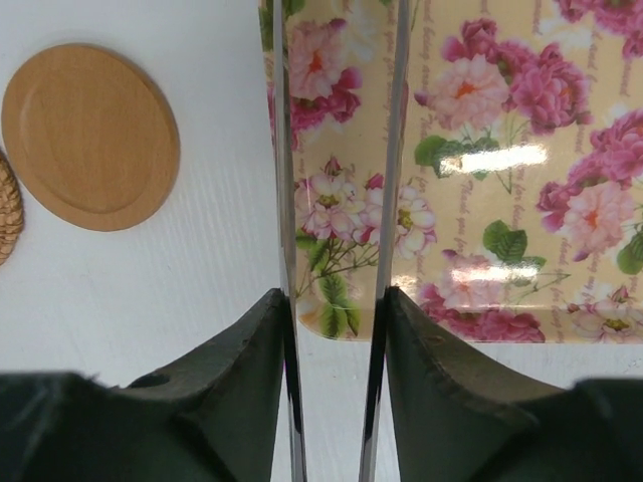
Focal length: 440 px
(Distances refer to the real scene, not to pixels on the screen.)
The estimated distance from pixel (258,25) to pixel (9,175) is 6 inches.
The distance from pixel (551,315) to pixel (437,72) is 5 inches.
The photo places pixel (9,175) at a depth of 9 inches.
From the viewpoint of this photo, pixel (488,272) is 8 inches away.
Measured point to point, pixel (488,272) and pixel (0,356) are 12 inches apart.
